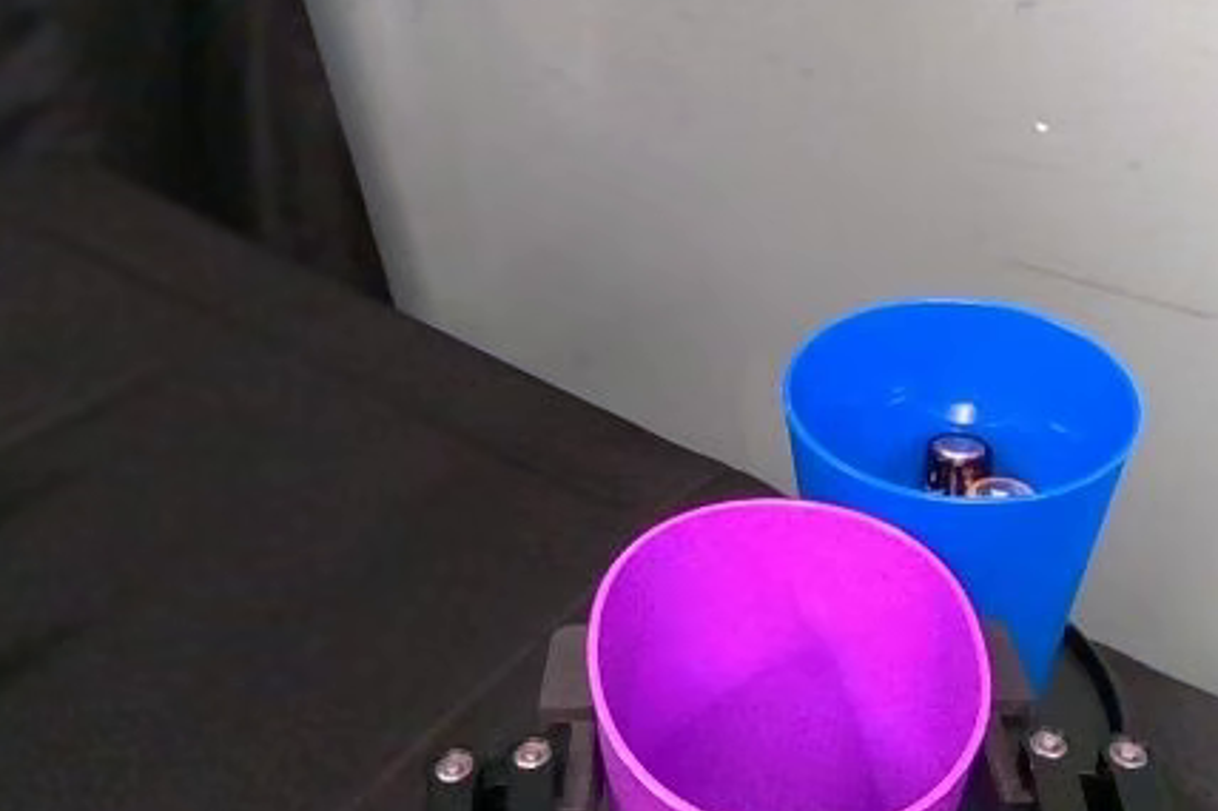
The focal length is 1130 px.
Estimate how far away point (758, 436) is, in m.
0.906
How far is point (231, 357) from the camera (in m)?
0.542
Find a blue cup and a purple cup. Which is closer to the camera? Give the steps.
Blue cup: pixel (892, 379), depth ≈ 23.1 cm
Purple cup: pixel (786, 653), depth ≈ 15.2 cm
Comparison: 15.2 < 23.1
Closer to the camera: purple cup
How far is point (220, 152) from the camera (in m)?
0.878
